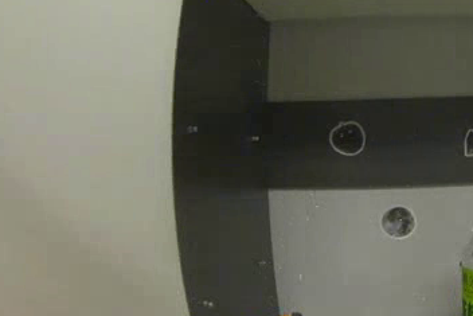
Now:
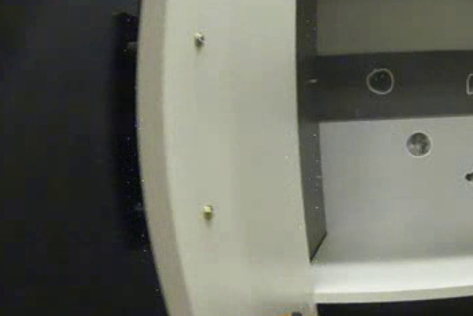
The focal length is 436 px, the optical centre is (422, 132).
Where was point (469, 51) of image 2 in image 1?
[468, 98]
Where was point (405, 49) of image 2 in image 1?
[380, 94]
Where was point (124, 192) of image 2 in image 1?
hidden
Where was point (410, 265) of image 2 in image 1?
out of view
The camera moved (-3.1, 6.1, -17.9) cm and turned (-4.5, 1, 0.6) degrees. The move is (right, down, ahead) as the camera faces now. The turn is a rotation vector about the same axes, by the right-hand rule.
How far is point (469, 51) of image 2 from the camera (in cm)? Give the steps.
In image 1: (468, 98)
Lens distortion: too large to triangulate
Depth: about 69.2 cm
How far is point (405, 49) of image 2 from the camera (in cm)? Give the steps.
In image 1: (380, 94)
Lens distortion: too large to triangulate
Depth: about 67.8 cm
